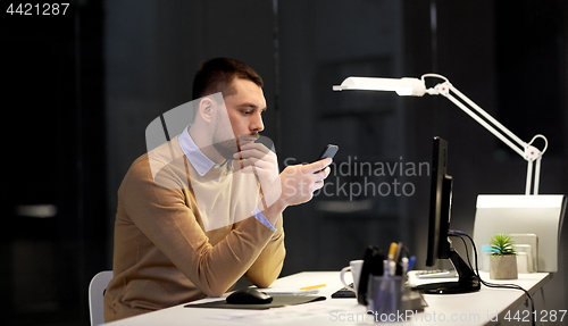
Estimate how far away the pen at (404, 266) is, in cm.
440.0
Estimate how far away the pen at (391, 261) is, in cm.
438.0
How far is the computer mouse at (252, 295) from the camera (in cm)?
461.0
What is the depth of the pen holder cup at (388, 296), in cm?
438.5
